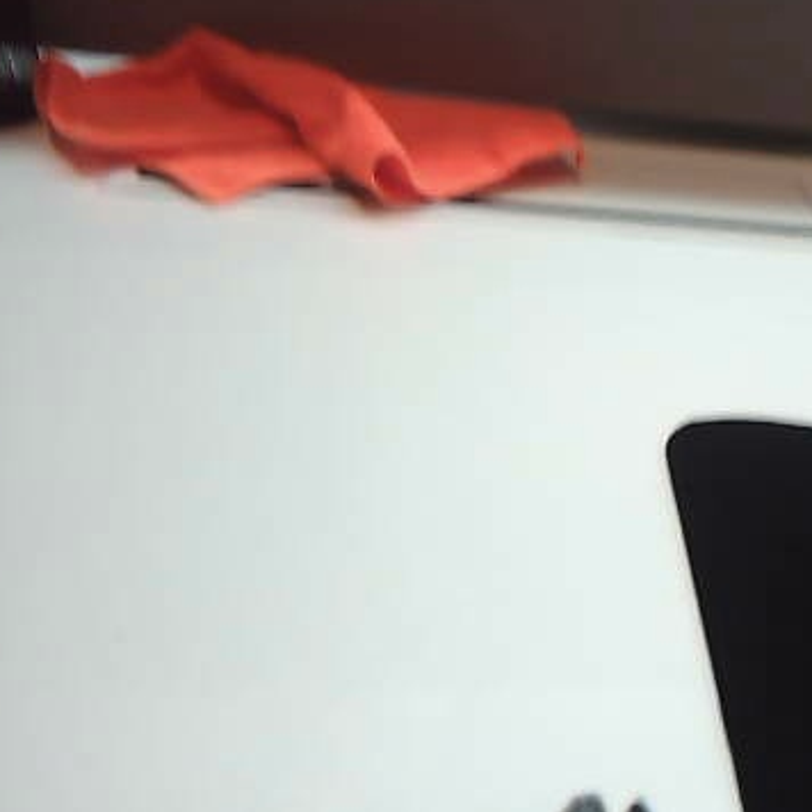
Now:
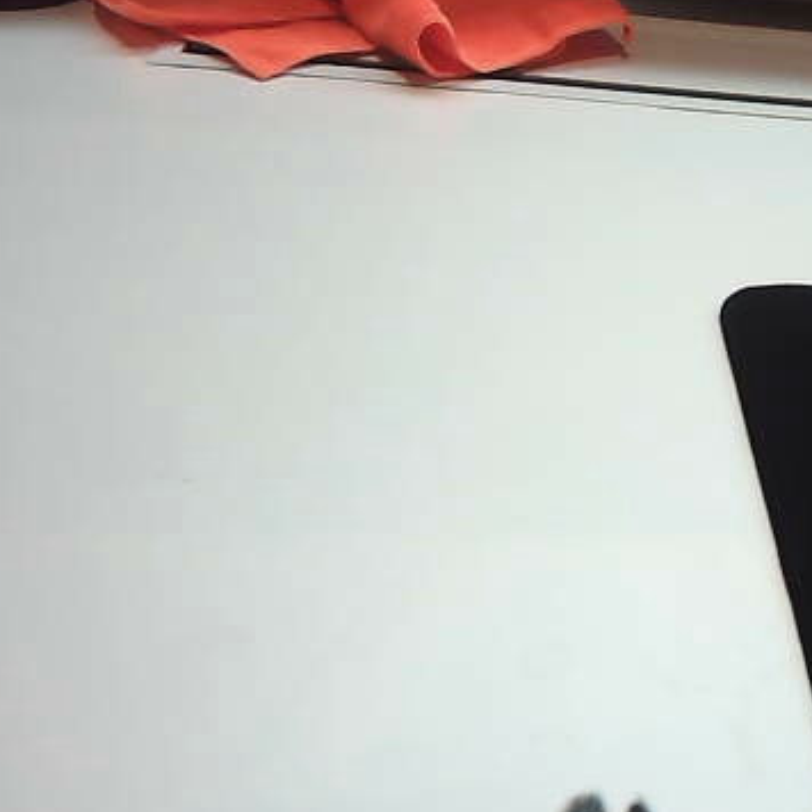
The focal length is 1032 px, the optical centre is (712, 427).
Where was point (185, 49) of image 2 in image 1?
[139, 174]
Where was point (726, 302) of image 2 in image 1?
[672, 438]
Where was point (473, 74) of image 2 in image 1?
[427, 201]
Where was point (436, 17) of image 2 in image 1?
[392, 146]
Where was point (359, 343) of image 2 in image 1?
[303, 485]
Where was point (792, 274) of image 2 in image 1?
[737, 409]
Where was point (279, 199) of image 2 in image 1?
[228, 333]
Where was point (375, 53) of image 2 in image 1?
[328, 178]
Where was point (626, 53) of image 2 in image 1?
[578, 178]
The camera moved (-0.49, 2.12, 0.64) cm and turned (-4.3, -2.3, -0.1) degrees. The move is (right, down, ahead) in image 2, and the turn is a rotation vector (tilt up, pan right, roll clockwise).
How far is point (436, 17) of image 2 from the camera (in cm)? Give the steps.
Same point in image 1: (392, 146)
Lens distortion: small
With the camera's turn undone = (392, 146) rotated by (4.3, 2.3, 0.1) degrees = (430, 64)
Disparity in y = 64 - 17 = 47 px
Pixels from centre = 64 - 427 = -363 px
Depth = (focal length * move down - pixels from centre * move ahead) / disparity = (1032 * 2.12 - (-363) * 0.64) / 47 = (2187.84 - (-232.32)) / 47 = 2420.16 / 47 = 51.5 cm
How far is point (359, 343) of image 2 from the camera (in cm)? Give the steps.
Same point in image 1: (303, 485)
Lens distortion: small
With the camera's turn undone = (303, 485) rotated by (4.3, 2.3, 0.1) degrees = (351, 407)
Disparity in y = 407 - 343 = 64 px
Pixels from centre = 407 - 427 = -20 px
Depth = (focal length * move down - pixels from centre * move ahead) / disparity = (1032 * 2.12 - (-20) * 0.64) / 64 = (2187.84 - (-12.8)) / 64 = 2200.64 / 64 = 34.4 cm
